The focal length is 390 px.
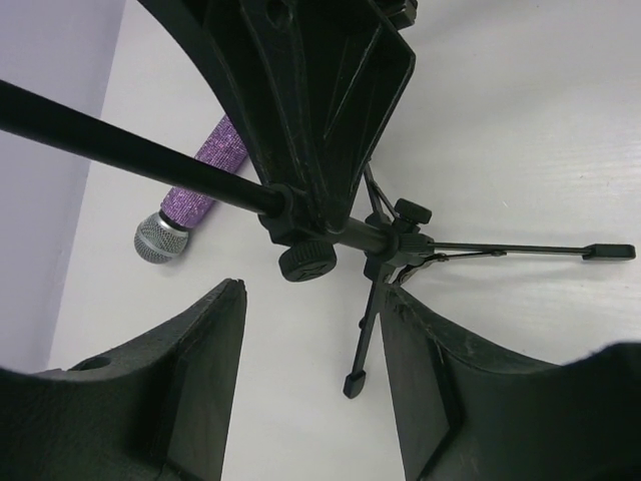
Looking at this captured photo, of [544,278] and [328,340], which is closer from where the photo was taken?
[544,278]

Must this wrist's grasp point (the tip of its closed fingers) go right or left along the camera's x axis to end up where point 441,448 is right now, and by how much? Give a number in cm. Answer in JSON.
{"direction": "right", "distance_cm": 2.7}

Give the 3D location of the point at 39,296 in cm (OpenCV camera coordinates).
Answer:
(-40.1, 7.6, 55.3)

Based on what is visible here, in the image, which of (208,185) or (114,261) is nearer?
(208,185)

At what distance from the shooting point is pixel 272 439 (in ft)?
1.063

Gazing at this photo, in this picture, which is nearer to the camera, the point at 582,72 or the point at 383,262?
the point at 383,262

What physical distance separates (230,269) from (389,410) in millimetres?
197

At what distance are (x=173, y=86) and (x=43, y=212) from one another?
265 millimetres

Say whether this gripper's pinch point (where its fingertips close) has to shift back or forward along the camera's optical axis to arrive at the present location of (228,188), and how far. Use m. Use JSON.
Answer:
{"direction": "back", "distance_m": 0.023}

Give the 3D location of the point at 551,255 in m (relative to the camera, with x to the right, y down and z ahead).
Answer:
(0.141, 0.008, 0.239)

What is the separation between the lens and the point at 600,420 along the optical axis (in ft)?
0.130

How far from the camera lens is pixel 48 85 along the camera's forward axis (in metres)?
0.551

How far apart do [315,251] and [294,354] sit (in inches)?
8.04

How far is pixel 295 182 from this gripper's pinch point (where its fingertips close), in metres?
0.045

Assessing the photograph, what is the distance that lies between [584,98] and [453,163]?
8.7cm

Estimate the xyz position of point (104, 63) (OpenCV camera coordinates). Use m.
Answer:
(-0.341, -0.281, 0.612)

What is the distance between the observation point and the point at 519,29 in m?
0.274

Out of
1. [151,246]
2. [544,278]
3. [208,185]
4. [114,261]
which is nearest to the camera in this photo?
[208,185]

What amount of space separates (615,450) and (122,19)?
2.518 feet

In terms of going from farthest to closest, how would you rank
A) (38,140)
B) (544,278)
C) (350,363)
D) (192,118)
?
(192,118) > (350,363) > (544,278) > (38,140)

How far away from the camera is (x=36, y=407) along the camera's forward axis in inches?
1.69

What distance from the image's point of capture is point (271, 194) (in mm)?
142

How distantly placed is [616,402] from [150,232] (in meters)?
0.404

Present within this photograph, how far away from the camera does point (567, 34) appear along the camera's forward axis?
10.09 inches

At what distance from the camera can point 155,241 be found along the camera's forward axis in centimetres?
38.9

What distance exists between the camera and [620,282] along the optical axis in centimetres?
21.9

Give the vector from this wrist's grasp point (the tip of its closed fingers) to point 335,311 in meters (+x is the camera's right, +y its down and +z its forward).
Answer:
(0.014, 0.036, 0.165)
